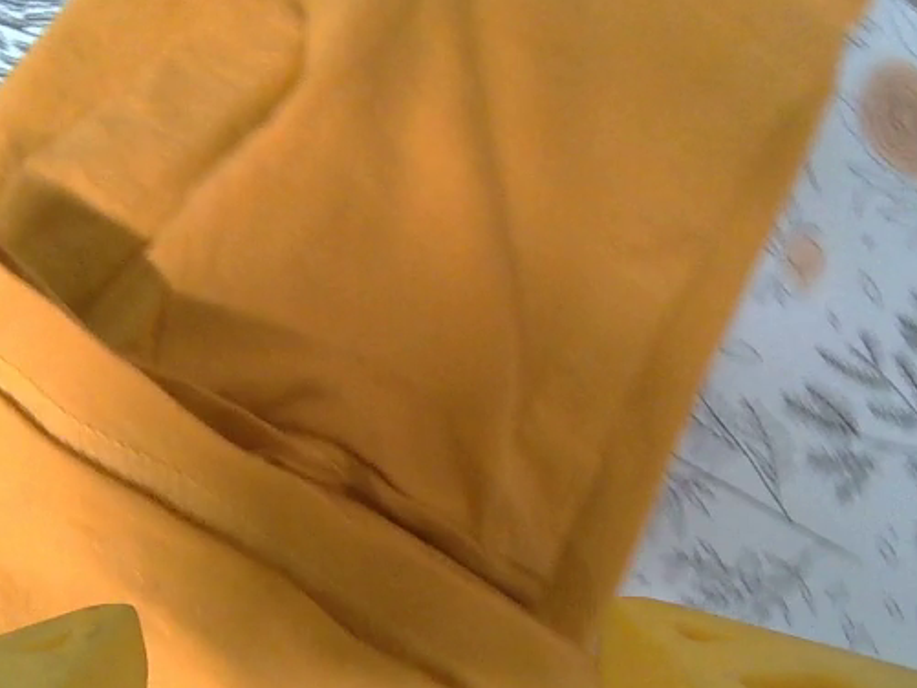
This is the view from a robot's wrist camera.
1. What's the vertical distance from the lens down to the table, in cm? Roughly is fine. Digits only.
17
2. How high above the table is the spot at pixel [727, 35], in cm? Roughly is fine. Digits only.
2
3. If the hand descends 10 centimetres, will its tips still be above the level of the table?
no
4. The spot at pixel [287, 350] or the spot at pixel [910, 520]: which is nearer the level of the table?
spot at pixel [910, 520]
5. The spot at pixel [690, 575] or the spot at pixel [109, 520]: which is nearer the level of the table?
spot at pixel [690, 575]
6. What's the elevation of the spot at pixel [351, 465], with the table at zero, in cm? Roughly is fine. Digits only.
2
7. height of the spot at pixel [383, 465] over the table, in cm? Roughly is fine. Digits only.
2
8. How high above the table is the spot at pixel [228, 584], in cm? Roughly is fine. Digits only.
4
